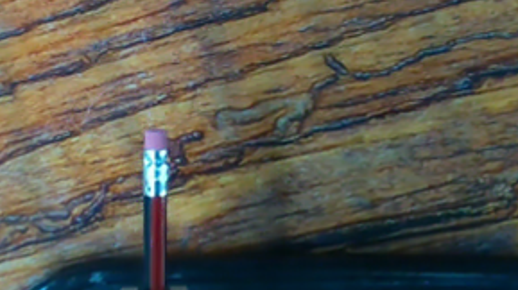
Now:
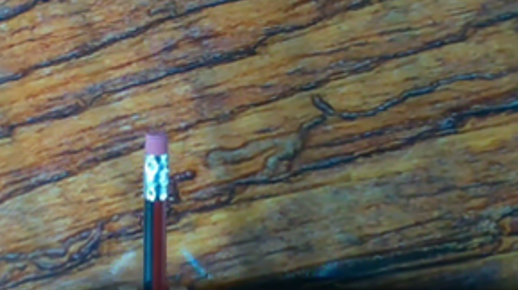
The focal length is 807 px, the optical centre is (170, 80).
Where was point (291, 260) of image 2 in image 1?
[300, 224]
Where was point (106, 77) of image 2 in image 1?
[112, 33]
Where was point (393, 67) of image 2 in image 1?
[409, 25]
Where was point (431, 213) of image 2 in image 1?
[445, 177]
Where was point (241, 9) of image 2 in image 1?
out of view
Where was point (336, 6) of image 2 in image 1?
out of view
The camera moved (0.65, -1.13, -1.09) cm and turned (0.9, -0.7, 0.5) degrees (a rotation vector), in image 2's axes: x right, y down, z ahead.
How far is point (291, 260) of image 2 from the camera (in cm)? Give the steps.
Match in image 1: (300, 224)
Lens distortion: small
Without the rotation = (300, 224) rotated by (-0.9, 0.7, -0.5) degrees = (312, 236)
Parallax in y = 236 - 260 = -24 px
Pixels from centre = 236 - 80 = 156 px
Depth = (focal length * move down - pixels from centre * move ahead) / parallax = (807 * (-1.13) - 156 * (-1.09)) / (-24) = (-911.91 - (-170.04)) / (-24) = -741.87 / (-24) = 30.9 cm
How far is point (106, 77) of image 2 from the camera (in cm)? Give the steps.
Match in image 1: (112, 33)
Lens distortion: small
Without the rotation = (112, 33) rotated by (-0.9, 0.7, -0.5) degrees = (122, 46)
Parallax in y = 46 - 77 = -31 px
Pixels from centre = 46 - 80 = -34 px
Depth = (focal length * move down - pixels from centre * move ahead) / parallax = (807 * (-1.13) - (-34) * (-1.09)) / (-31) = (-911.91 - 37.06) / (-31) = -948.97 / (-31) = 30.6 cm
